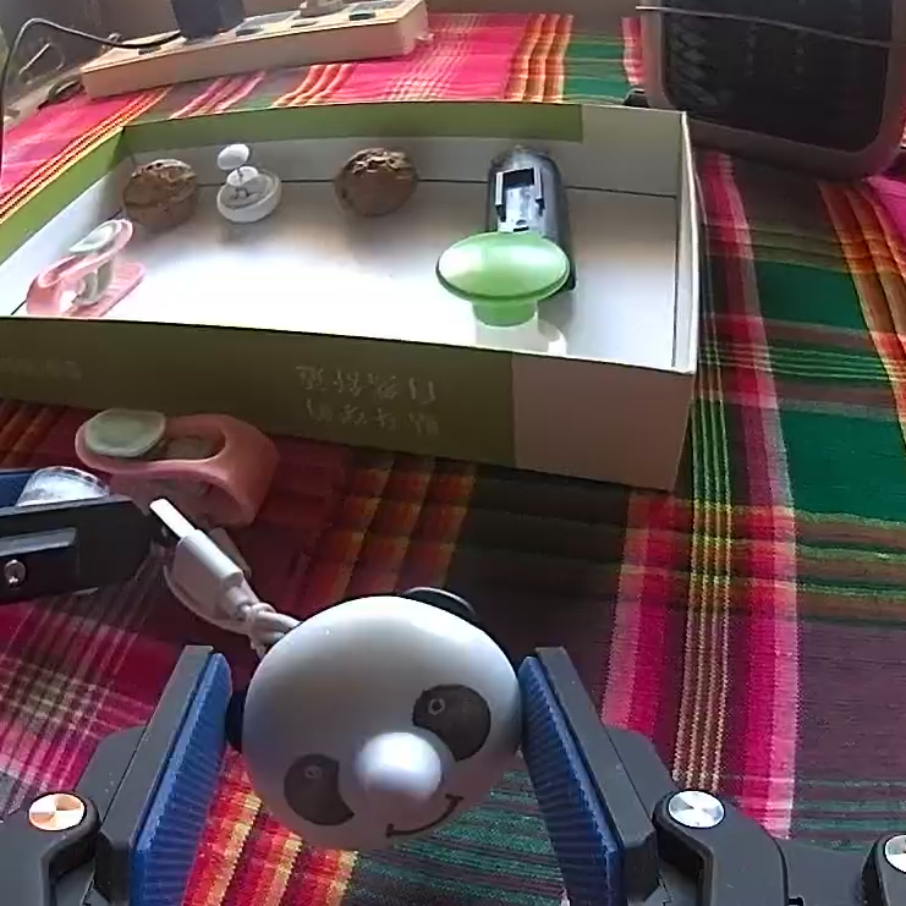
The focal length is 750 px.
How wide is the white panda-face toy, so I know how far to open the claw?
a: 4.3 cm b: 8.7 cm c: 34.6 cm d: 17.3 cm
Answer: a
